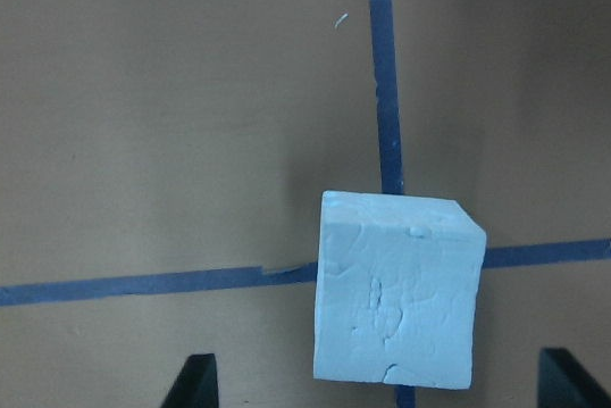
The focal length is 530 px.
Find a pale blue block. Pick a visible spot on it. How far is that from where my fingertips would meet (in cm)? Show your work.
Where the fingertips would meet: at (374, 362), depth ≈ 16.0 cm
Pale blue block: at (400, 257), depth ≈ 18.7 cm
Forward = object depth − fingertip depth = 18.7 − 16.0 = 2.7 cm
Right of the fingertips ≈ 1.1 cm
Down from the fingertips ≈ -2.8 cm
Straight-line distance = √(forward² + right² + down²) = √(2.7² + 1.1² + (-2.8)²) = 4.0 cm
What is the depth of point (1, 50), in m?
0.233
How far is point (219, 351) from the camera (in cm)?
25.7
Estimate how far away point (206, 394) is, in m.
0.134
